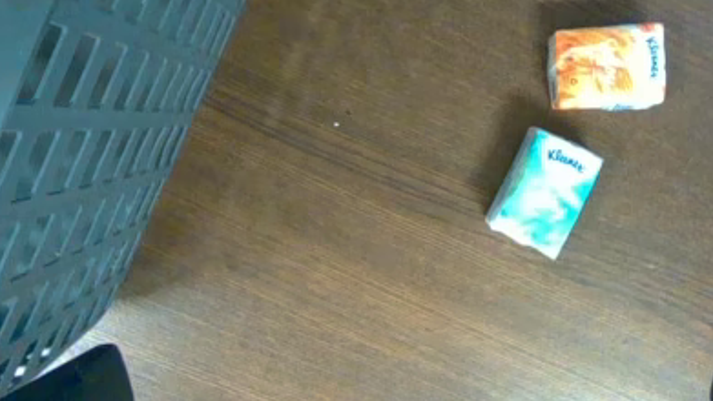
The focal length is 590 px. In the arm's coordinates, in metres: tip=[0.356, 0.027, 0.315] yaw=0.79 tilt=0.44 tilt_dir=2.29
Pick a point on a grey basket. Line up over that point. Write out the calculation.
Grey basket: pixel (10, 166)
Spot straight below the gripper: (410, 207)
Gap right in the image ≈ -0.134 m
Gap up in the image ≈ 0.032 m
Image right, in the arm's axes = (cos(yaw), sin(yaw)) = (cos(0.79), sin(0.79)) = (0.704, 0.710)
Image up, in the arm's axes = (-sin(yaw), cos(yaw)) = (-0.710, 0.704)
Move = gap right · image right + gap up · image up = -0.134 · (0.704, 0.710) + 0.032 · (-0.710, 0.704) = (-0.117, -0.073) m
New position = tip + move = (0.356, 0.027) + (-0.117, -0.073) = (0.239, -0.046) m
Length of the move = √((-0.117)² + (-0.073)²) = 0.138 m
Lined up before moving (within 0.02 m)? 0.138 ≥ 0.02, so no
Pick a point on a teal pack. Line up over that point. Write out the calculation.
Teal pack: pixel (547, 185)
Spot straight below the gripper: (410, 207)
Gap right in the image ≈ 0.091 m
Gap up in the image ≈ 0.018 m
Image right, in the arm's axes = (cos(yaw), sin(yaw)) = (cos(0.79), sin(0.79)) = (0.704, 0.710)
Image up, in the arm's axes = (-sin(yaw), cos(yaw)) = (-0.710, 0.704)
Move = gap right · image right + gap up · image up = 0.091 · (0.704, 0.710) + 0.018 · (-0.710, 0.704) = (0.051, 0.077) m
New position = tip + move = (0.356, 0.027) + (0.051, 0.077) = (0.407, 0.104) m
Length of the move = √(0.051² + 0.077²) = 0.092 m
Lined up before moving (within 0.02 m)? 0.092 ≥ 0.02, so no
